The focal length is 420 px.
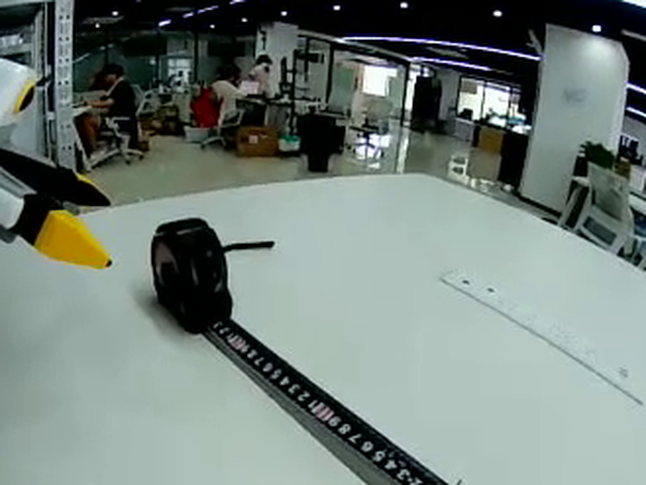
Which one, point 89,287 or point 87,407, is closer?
point 87,407

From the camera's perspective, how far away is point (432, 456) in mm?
243

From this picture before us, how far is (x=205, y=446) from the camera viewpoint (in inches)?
8.84

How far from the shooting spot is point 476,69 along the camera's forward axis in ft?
19.353

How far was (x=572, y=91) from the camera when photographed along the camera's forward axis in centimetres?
449.2

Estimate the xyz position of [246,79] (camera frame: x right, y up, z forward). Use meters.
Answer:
(-1.015, 2.396, 5.659)

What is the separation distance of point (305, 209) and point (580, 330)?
1.509 ft

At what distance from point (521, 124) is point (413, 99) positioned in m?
1.649

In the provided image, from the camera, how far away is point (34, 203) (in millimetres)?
214

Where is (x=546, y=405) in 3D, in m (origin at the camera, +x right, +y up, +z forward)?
(0.200, -0.128, 0.303)

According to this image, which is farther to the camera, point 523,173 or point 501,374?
point 523,173

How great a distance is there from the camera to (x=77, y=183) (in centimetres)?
30.7

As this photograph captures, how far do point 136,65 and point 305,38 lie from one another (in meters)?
2.604

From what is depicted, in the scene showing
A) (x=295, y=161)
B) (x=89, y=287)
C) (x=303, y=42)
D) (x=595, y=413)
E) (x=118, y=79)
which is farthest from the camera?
(x=303, y=42)

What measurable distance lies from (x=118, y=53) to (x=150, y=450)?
6.508 m

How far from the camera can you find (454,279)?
51.2cm

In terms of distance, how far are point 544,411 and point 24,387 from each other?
1.371 ft

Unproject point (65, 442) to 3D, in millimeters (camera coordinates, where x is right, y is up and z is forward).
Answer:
(-159, -122, 200)

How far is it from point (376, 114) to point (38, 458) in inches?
238.38

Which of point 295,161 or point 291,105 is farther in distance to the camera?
point 291,105

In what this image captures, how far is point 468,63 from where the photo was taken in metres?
5.952

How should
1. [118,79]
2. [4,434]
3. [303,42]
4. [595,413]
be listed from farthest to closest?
[303,42]
[118,79]
[595,413]
[4,434]

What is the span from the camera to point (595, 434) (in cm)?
27.2
